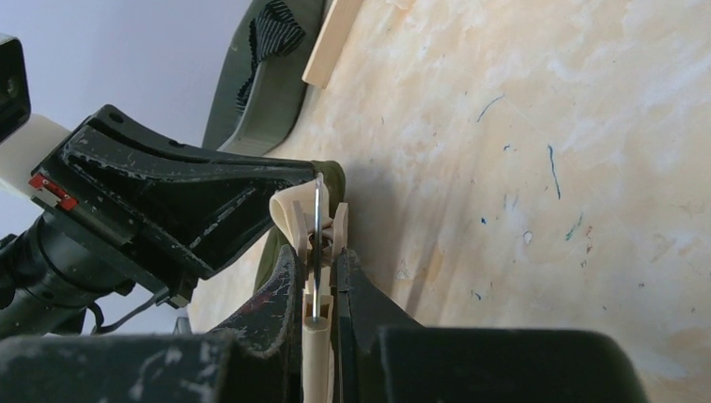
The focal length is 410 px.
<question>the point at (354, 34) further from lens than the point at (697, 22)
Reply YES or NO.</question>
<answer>YES.</answer>
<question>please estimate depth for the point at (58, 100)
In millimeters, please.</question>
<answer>713 mm.</answer>
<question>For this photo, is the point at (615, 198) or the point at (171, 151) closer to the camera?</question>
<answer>The point at (615, 198).</answer>
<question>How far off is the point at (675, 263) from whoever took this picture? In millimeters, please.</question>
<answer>122 mm.</answer>
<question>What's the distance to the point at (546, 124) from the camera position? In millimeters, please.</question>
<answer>174 mm.</answer>
